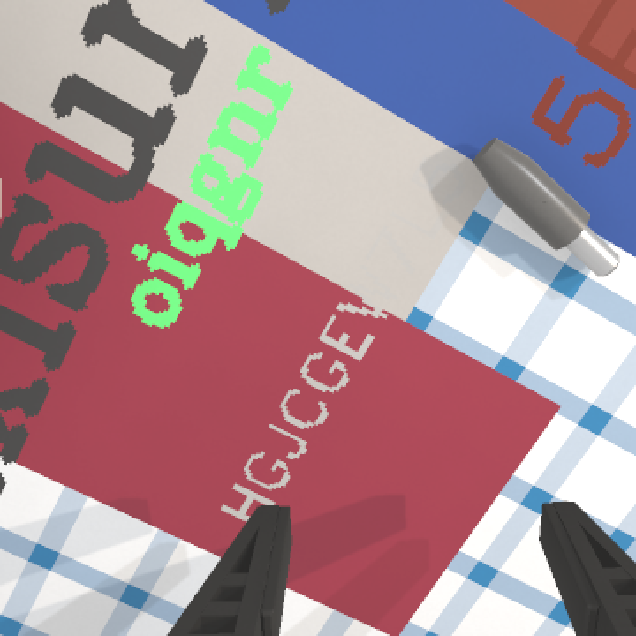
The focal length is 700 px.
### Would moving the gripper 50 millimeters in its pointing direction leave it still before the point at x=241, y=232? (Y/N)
N.

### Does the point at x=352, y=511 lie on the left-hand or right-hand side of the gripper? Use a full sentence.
Horizontally, the point at x=352, y=511 is offset from the gripper to the left.

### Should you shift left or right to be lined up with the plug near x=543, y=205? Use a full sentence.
Relative to the gripper, the plug near x=543, y=205 is on the right.

